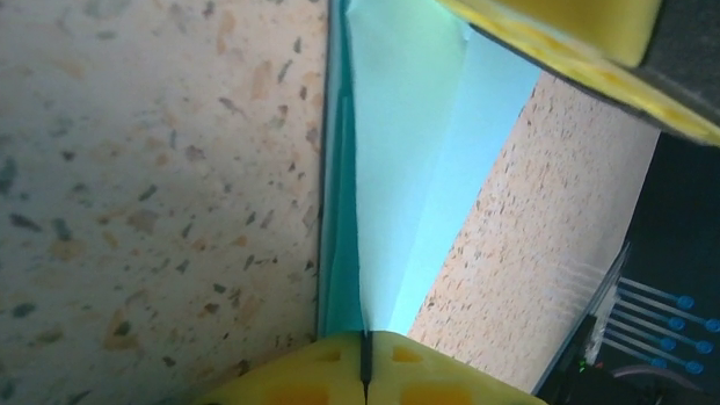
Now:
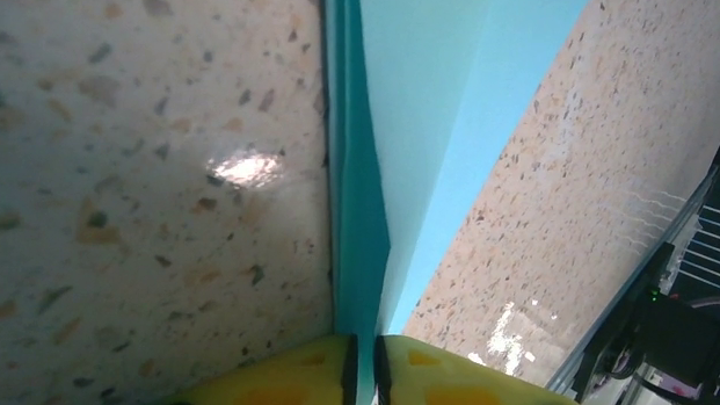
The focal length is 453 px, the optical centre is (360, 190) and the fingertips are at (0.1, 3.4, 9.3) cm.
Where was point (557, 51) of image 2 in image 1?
[494, 160]
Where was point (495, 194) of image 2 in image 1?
[444, 282]
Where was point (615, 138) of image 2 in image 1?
[542, 226]
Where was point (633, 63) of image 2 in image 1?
[555, 163]
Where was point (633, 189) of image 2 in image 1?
[561, 266]
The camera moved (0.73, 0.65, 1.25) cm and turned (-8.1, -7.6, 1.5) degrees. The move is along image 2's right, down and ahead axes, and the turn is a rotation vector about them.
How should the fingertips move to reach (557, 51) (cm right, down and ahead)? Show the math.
In image 1: (494, 160)
Lens distortion: small
Corrected for the turn = (494, 160) rotated by (8.1, 7.6, -1.5) degrees = (564, 87)
Parallax in y = 87 - 51 = 36 px
Pixels from centre = 87 - 190 = -103 px
Depth = (focal length × move down - pixels from centre × move ahead) / parallax = (453 × 0.65 - (-103) × 1.25) / 36 = (294.45 - (-128.75)) / 36 = 423.2 / 36 = 11.8 cm
Right of the camera = (x - centre x) × depth / focal length = (557 - 360) × 11.8 / 453 = 5.1 cm
Down from the camera = (y - centre y) × depth / focal length = (51 - 190) × 11.8 / 453 = -3.6 cm
Offset = (right, down, depth) - fingertips = (5.1, -3.6, 11.8) - (0.1, 3.4, 9.3) = (5.0, -7.0, 2.5) cm
Would closing now pinch that exact spot? no
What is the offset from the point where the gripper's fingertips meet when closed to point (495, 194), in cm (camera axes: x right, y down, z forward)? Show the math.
In image 1: (444, 282)
Lens distortion: small
Corrected for the turn = (444, 282) rotated by (8.1, 7.6, -1.5) degrees = (508, 216)
Parallax in y = 216 - 194 = 22 px
Pixels from centre = 216 - 190 = 26 px
Depth = (focal length × move down - pixels from centre × move ahead) / parallax = (453 × 0.65 - 26 × 1.25) / 22 = (294.45 - 32.5) / 22 = 261.95 / 22 = 11.9 cm
Right of the camera = (x - centre x) × depth / focal length = (495 - 360) × 11.9 / 453 = 3.5 cm
Down from the camera = (y - centre y) × depth / focal length = (194 - 190) × 11.9 / 453 = 0.1 cm
Offset = (right, down, depth) - fingertips = (3.5, 0.1, 11.9) - (0.1, 3.4, 9.3) = (3.4, -3.3, 2.6) cm
Would closing now pinch that exact spot? no
